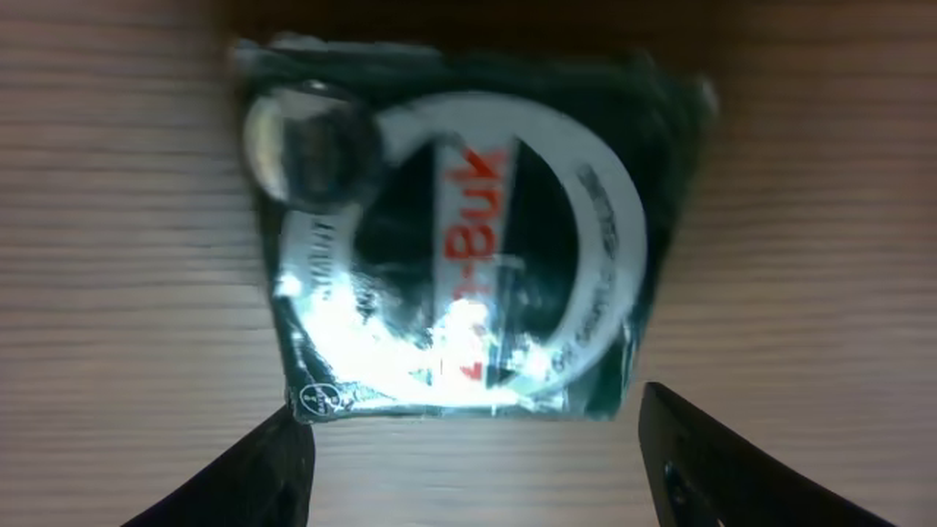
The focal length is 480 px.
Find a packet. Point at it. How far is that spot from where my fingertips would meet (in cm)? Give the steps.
Where the fingertips would meet: at (463, 436), depth: about 9.5 cm
Packet: at (470, 177), depth: about 6.8 cm
Ahead = object depth - fingertip depth = 6.8 - 9.5 = -2.7 cm
Right of the fingertips: about 0.1 cm
Down from the fingertips: about -4.7 cm
Total distance = sqrt(ahead^2 + right^2 + down^2) = sqrt((-2.7)^2 + 0.1^2 + (-4.7)^2) = 5.4 cm
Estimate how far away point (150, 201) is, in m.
0.089
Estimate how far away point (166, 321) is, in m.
0.102
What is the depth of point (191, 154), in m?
0.085
